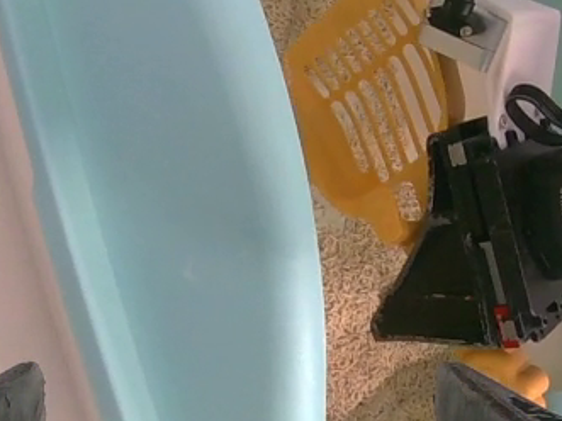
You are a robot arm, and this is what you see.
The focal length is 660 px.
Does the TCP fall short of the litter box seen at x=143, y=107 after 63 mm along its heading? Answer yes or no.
yes
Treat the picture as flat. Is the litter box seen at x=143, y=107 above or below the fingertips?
above
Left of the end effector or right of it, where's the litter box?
left
